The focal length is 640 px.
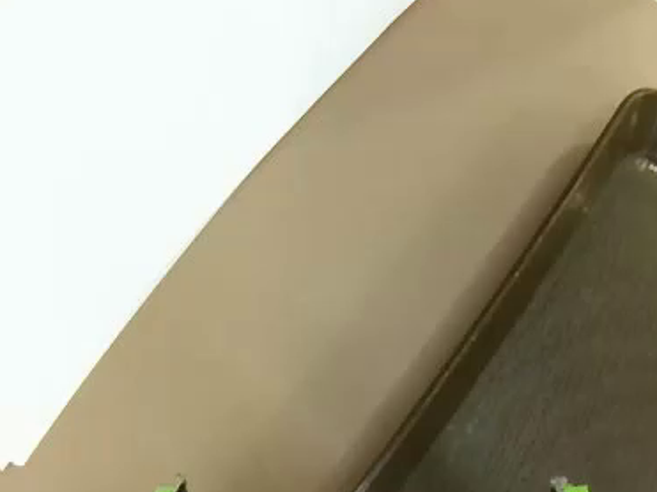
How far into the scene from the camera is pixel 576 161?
0.934ft

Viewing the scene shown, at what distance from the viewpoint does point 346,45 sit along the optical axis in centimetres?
29.0

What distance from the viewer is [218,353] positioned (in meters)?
0.247

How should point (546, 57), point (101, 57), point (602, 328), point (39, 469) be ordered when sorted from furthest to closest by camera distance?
point (546, 57) > point (101, 57) > point (602, 328) > point (39, 469)

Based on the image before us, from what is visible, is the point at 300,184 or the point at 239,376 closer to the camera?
the point at 239,376

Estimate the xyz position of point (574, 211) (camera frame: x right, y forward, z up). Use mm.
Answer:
(103, 255, 16)

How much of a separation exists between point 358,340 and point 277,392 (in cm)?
3.8

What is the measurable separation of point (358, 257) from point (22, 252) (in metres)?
0.143

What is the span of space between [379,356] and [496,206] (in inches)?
3.34

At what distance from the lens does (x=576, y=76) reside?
298 millimetres

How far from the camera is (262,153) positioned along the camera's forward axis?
271mm

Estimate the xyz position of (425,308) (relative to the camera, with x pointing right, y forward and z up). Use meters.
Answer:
(0.040, 0.259, -0.026)

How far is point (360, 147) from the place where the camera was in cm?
27.6

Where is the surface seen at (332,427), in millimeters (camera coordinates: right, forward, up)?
(1, 243, -71)

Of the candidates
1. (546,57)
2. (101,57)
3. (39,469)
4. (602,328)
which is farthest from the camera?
(546,57)

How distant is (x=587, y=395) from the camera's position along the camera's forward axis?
0.817ft

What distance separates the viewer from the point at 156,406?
24.0 centimetres

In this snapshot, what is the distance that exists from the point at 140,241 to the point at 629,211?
21.7 centimetres

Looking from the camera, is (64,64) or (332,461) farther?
(64,64)

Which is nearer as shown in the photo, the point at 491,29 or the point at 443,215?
the point at 443,215

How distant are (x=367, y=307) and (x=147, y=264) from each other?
0.299 ft

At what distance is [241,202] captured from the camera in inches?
10.43

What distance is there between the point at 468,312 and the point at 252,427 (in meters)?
0.100
